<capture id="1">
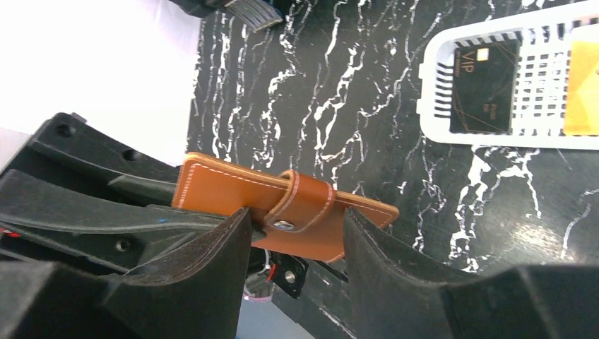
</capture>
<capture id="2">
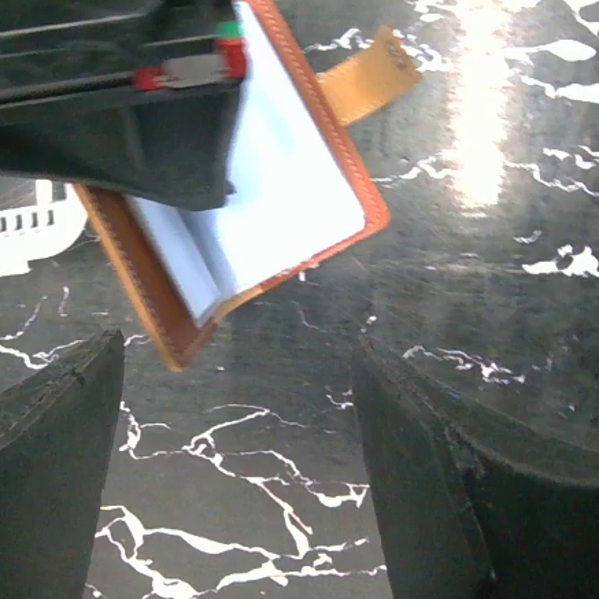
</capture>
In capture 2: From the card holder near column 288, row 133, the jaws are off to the left as seen in the photo.
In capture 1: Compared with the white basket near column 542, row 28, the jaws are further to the left in the image.
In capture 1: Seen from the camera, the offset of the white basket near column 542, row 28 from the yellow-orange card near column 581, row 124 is 2.9 cm to the left, 8.2 cm up and 0.4 cm forward.
